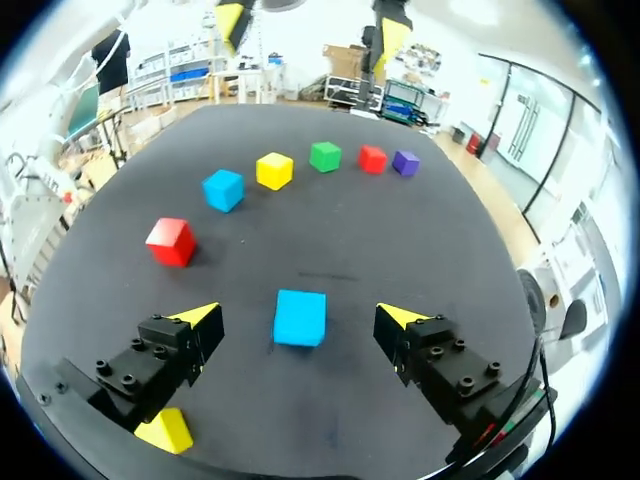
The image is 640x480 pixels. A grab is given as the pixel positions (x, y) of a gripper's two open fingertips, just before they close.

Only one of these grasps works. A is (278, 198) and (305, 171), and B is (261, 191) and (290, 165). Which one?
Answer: B

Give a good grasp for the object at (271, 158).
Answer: [[251, 182], [294, 170]]

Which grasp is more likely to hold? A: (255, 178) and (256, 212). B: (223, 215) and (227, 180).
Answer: B

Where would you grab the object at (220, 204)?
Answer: [[207, 216], [246, 181]]

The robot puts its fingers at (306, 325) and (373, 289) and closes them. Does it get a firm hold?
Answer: No

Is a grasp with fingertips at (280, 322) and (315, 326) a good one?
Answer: No

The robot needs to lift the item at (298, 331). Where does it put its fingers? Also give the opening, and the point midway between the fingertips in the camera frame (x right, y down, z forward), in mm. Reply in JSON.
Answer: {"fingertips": [[261, 320], [334, 326]], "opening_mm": 52, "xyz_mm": [-5, 65, 138]}

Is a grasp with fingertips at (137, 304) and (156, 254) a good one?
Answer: No

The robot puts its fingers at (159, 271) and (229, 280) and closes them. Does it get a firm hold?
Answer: No

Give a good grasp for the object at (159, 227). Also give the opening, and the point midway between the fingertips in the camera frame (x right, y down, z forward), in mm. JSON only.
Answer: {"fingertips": [[150, 271], [199, 226]], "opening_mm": 66, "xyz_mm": [-119, 14, 166]}

